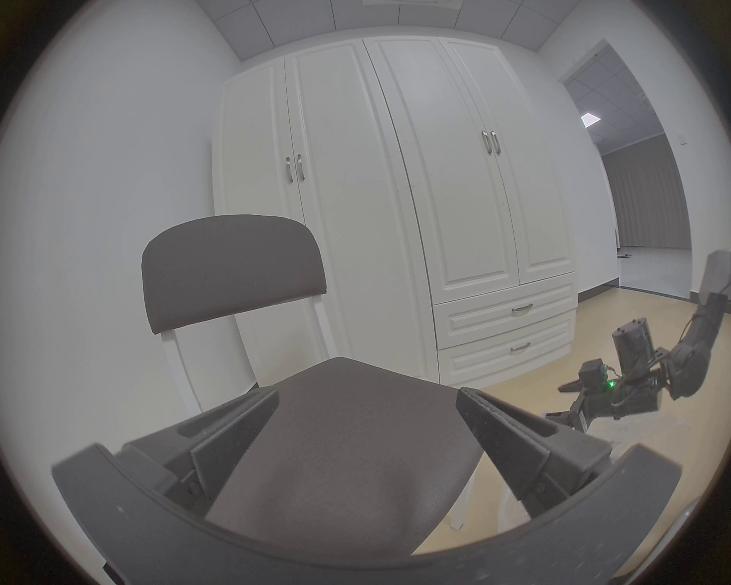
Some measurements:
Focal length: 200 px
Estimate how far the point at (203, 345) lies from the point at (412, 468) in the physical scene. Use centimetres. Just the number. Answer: 92.8
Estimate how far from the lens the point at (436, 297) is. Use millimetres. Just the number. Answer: 705
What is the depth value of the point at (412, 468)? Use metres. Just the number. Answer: 0.151
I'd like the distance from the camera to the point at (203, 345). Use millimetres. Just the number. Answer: 699
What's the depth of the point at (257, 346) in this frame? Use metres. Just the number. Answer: 0.761
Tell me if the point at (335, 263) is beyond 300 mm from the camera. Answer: Yes.
